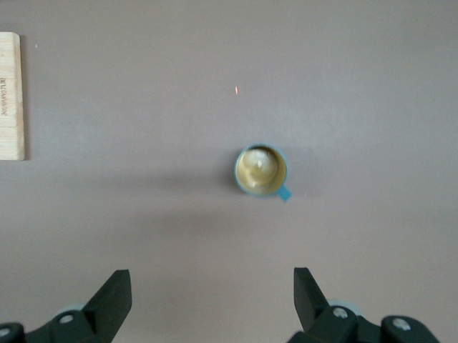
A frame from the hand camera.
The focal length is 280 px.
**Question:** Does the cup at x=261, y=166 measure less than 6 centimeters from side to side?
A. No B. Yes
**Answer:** A. No

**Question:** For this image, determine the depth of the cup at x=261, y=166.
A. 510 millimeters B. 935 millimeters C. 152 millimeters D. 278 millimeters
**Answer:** A. 510 millimeters

